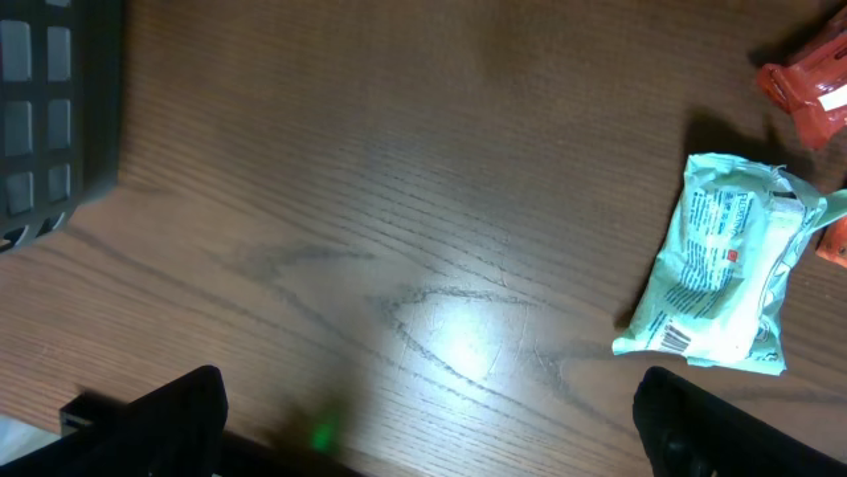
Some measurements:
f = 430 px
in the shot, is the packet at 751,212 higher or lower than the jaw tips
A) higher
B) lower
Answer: A
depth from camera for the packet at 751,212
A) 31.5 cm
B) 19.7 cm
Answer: B
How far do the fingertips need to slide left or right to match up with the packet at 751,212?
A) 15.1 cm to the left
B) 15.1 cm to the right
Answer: B
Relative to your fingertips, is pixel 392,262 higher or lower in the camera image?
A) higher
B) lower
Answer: A
